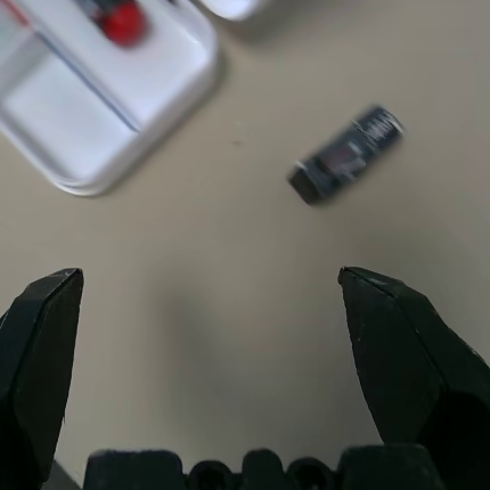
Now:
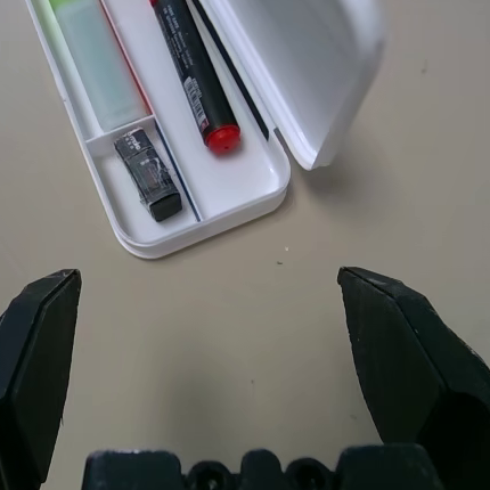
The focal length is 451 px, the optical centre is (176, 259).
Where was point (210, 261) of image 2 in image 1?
[163, 169]
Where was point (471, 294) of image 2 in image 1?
[449, 99]
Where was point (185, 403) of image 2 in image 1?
[194, 327]
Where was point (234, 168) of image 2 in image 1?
[149, 52]
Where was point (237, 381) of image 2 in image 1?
[238, 283]
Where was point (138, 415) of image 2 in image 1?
[151, 357]
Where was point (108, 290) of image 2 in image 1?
[67, 242]
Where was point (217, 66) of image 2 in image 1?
out of view
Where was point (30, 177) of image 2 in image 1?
out of view
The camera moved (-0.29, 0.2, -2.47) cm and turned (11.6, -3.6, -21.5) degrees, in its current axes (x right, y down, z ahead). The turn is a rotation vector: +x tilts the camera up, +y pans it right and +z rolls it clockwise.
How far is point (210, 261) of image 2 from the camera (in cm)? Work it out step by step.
Same point in image 1: (163, 169)
Lens distortion: small
Without the rotation = (163, 169) rotated by (-11.6, 3.6, 21.5) degrees = (207, 266)
Shift in y = 266 - 261 = 5 px, too small to triangulate
Depth ≈ 21.2 cm
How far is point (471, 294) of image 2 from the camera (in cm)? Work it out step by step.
Same point in image 1: (449, 99)
Lens distortion: small
Without the rotation = (449, 99) rotated by (-11.6, 3.6, 21.5) degrees = (505, 305)
Shift in x = 505 - 471 = 34 px
Pixels from centre = 505 - 176 = 329 px
Depth = (focal length * move right - pixels from centre * move ahead) / shift = (451 * (-0.29) - 329 * (-2.47)) / 34 = (-130.79 - (-812.63)) / 34 = 681.84 / 34 = 20.1 cm
